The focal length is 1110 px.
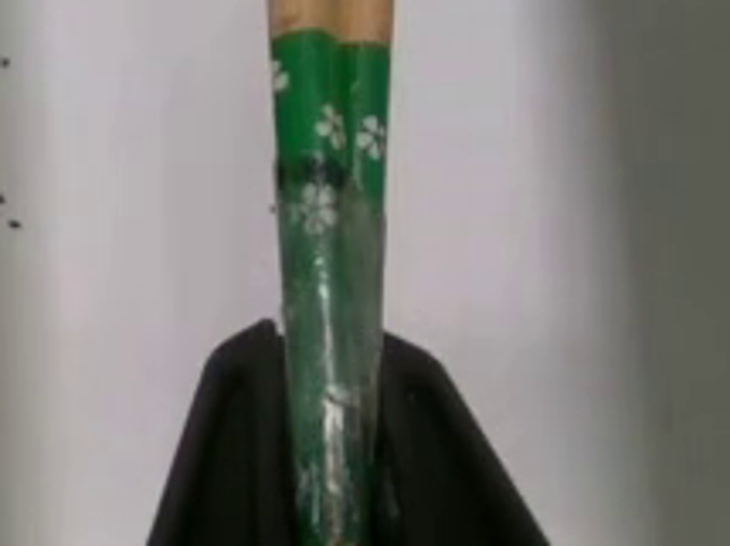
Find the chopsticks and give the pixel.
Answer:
(320,157)

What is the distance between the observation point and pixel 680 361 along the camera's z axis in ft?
1.244

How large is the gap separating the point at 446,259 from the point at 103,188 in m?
0.115

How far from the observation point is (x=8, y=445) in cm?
33.6

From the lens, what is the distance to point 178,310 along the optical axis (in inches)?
13.85

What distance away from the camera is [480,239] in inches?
14.78

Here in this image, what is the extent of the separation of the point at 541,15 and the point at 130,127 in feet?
0.482

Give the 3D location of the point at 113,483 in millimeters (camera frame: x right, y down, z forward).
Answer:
(-80, 67, 337)

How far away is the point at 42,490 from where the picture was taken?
33.4 centimetres

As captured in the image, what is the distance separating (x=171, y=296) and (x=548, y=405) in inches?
5.02

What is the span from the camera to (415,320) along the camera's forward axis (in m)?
0.364

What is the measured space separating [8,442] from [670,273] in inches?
8.93

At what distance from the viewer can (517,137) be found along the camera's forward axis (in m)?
0.387

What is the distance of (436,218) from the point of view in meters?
0.374

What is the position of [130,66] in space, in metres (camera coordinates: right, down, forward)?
(-0.080, -0.068, 0.371)
